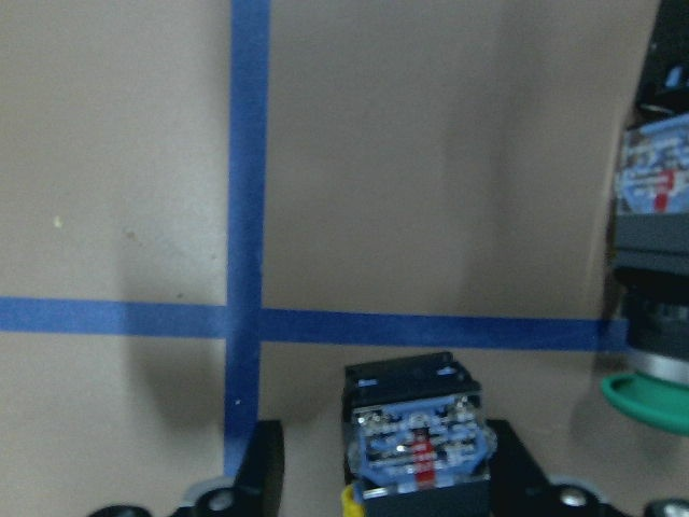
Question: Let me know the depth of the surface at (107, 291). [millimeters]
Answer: about 139 mm

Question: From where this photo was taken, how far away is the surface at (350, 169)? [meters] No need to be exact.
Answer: about 0.14 m

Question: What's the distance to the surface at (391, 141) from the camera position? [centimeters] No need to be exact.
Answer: about 14 cm

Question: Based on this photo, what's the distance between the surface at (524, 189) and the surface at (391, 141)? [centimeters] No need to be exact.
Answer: about 4 cm

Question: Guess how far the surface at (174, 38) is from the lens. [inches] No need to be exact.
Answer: about 5 in

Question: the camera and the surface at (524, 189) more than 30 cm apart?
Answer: no

